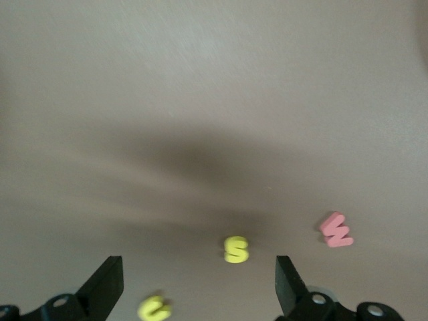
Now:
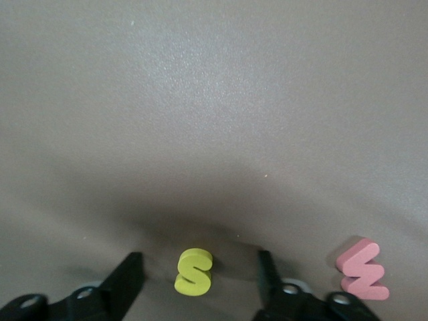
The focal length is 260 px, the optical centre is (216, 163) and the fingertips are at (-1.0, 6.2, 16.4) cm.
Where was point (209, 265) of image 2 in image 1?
[244, 244]
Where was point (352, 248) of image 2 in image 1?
[328, 219]
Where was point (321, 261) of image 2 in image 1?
[310, 229]
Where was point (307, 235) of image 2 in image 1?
[299, 216]
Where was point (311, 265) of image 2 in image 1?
[304, 232]
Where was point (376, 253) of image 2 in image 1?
[343, 220]
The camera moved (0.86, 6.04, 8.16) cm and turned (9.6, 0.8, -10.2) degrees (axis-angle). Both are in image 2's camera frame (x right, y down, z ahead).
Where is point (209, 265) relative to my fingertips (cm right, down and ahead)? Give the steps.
In image 1: (244, 244)
Lens distortion: small
Corrected for the turn = (244, 244) rotated by (-9.6, -0.8, 10.2) degrees = (222, 298)
Parallax in y = 298 - 265 = 33 px
Pixels from centre = 298 - 163 = 135 px
Depth = (focal length * move down - pixels from centre * move ahead) / parallax = (260 * 6.04 - 135 * 8.16) / 33 = (1570.4 - 1101.6) / 33 = 468.8 / 33 = 14.2 cm
Right of the camera = (x - centre x) * depth / focal length = (209 - 216) * 14.2 / 260 = -0.4 cm
Down from the camera = (y - centre y) * depth / focal length = (265 - 163) * 14.2 / 260 = 5.6 cm
From the fingertips = (right, down, depth) - fingertips = (-0.4, 5.6, 14.2) - (-1.0, 6.2, 16.4) = (0.6, -0.6, -2.2) cm
Between the fingers? yes
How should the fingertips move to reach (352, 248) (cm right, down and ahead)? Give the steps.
In image 1: (328, 219)
Lens distortion: small
Corrected for the turn = (328, 219) rotated by (-9.6, -0.8, 10.2) degrees = (314, 286)
Parallax in x = 314 - 352 = -38 px
Pixels from centre = 314 - 216 = 98 px
Depth = (focal length * move right - pixels from centre * move ahead) / parallax = (260 * 0.86 - 98 * 8.16) / (-38) = (223.6 - 799.68) / (-38) = -576.08 / (-38) = 15.2 cm
Right of the camera = (x - centre x) * depth / focal length = (352 - 216) * 15.2 / 260 = 8.0 cm
Down from the camera = (y - centre y) * depth / focal length = (248 - 163) * 15.2 / 260 = 5.0 cm
From the fingertips = (right, down, depth) - fingertips = (8.0, 5.0, 15.2) - (-1.0, 6.2, 16.4) = (9.0, -1.2, -1.2) cm
Between the fingers? no
